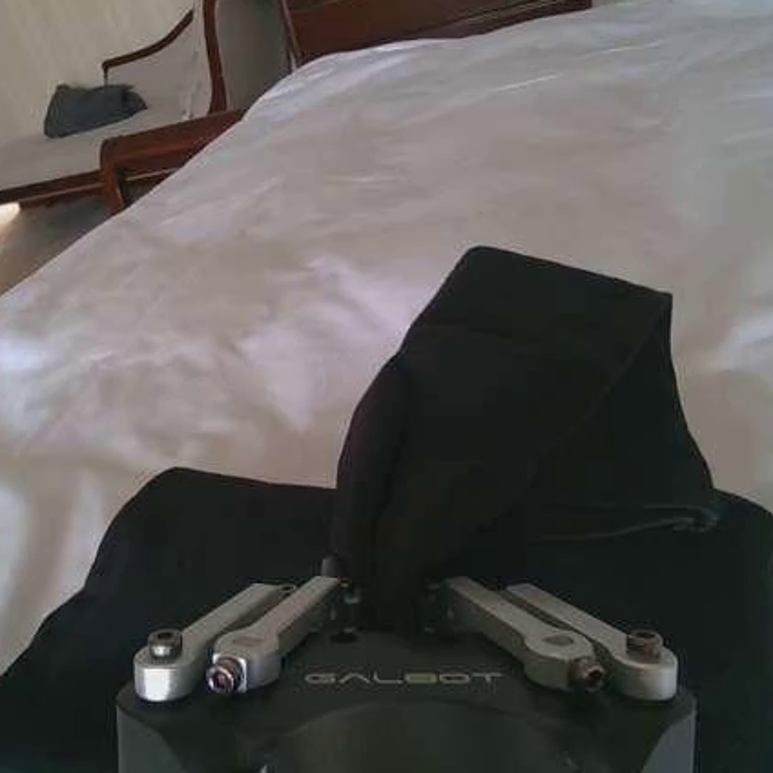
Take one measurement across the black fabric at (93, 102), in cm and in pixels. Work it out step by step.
Actual size ≈ 45.1 cm
Endpoints: (46, 114), (134, 92)
Size in pixels = √((134 − 46)² + (114 − 92)²) = 91 px
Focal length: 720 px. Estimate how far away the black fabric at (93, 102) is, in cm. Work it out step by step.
Distance = focal length × actual size / size in pixels = 720 × 45.1 / 91 = 356.8 cm
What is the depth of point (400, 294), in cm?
49.3
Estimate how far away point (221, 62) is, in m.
2.724
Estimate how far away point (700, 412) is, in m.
0.341
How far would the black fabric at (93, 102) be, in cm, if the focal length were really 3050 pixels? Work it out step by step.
Distance = focal length × actual size / size in pixels = 3050 × 45.1 / 91 = 1511.6 cm
